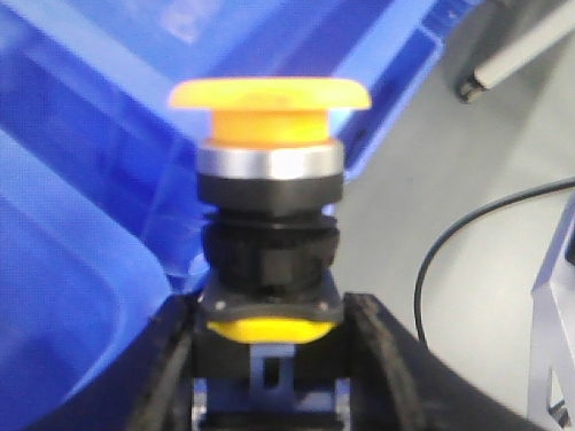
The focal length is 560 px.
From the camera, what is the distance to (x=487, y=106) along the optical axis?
1509 millimetres

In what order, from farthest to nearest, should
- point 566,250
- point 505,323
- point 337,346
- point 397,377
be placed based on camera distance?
point 505,323
point 566,250
point 337,346
point 397,377

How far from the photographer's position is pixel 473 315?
1.27 m

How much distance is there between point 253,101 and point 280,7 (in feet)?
1.36

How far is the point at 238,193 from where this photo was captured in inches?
3.29

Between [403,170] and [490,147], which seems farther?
[490,147]

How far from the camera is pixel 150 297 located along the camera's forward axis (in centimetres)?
16.1

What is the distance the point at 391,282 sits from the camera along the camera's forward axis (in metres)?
1.21

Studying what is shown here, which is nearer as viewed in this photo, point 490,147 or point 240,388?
point 240,388

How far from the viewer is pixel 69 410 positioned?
0.203ft

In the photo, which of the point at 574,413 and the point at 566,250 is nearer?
the point at 574,413

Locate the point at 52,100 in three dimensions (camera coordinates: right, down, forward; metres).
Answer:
(-0.100, -0.049, 0.236)

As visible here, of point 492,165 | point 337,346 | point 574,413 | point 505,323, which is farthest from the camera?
point 492,165

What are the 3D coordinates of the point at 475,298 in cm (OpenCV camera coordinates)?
(42.4, 18.7, 129.6)

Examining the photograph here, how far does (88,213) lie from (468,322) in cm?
120.9

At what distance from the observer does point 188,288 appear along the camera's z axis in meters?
0.33

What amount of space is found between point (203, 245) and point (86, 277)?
0.10 metres

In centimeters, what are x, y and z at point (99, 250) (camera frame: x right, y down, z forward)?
(-5.5, 1.0, 16.2)

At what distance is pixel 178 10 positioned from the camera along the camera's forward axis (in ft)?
1.39

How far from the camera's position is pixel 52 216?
0.16 metres

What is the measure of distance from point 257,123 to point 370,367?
3.9 cm

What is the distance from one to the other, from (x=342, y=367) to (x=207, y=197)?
0.04 m

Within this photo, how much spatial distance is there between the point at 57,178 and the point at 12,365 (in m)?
0.16
